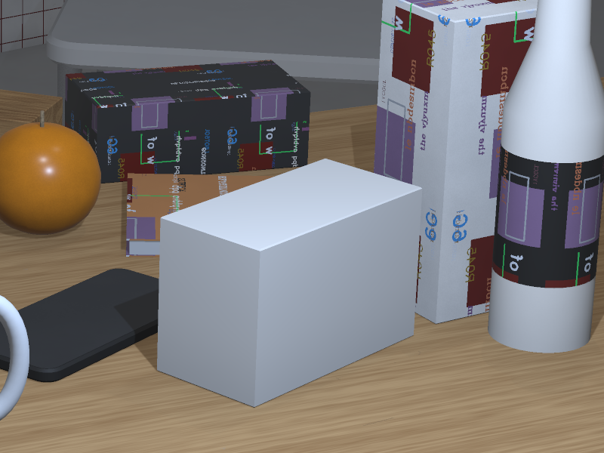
### What's the length of the vector from the box at pixel (449, 134) to the phone at pixel (86, 323)?
about 0.23 meters

### I'd like the distance from the camera to the spot at (535, 29).
about 1.47 meters

### Which one is more distant from the lens: the box at pixel (449, 134) or the spot at (362, 163)?
the spot at (362, 163)

### In terms of depth, which comes first from the camera: the spot at (39, 230) or the spot at (244, 269)?
the spot at (244, 269)

### Depth to the spot at (357, 215), please.
about 1.45 meters

